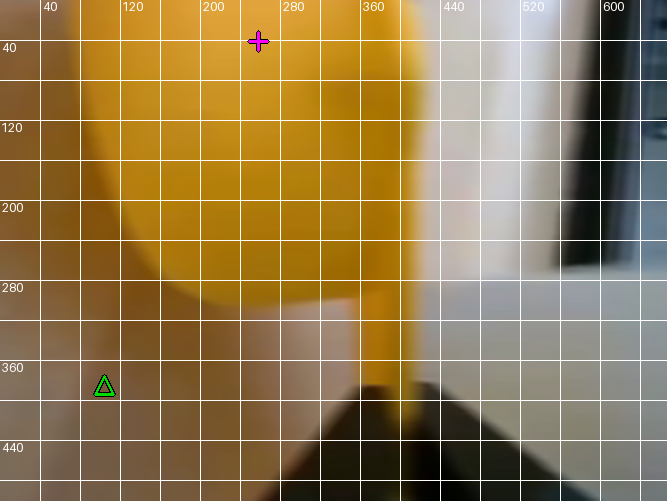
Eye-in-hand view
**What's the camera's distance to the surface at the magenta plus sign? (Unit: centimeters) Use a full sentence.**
Looking through the camera, the surface at the magenta plus sign is about 8.2 cm away.

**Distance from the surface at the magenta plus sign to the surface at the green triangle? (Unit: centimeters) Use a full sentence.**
Measured point to point, the surface at the green triangle and the surface at the magenta plus sign are 5.0 cm apart.

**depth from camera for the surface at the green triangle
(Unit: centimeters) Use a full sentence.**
From the viewpoint of this photo, the surface at the green triangle is 9.4 cm away.

